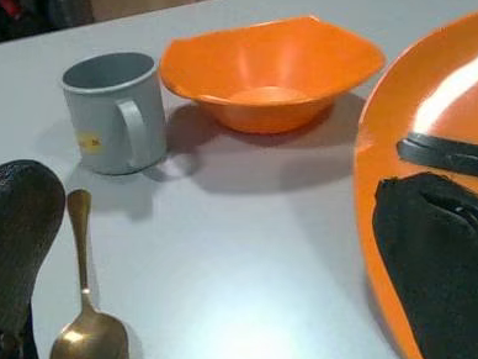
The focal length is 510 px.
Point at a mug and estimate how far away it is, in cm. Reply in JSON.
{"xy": [112, 90], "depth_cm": 36.9}
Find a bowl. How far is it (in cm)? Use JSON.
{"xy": [267, 77], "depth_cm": 49.5}
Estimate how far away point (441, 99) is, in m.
0.272
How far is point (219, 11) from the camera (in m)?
0.760
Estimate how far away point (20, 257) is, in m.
0.080
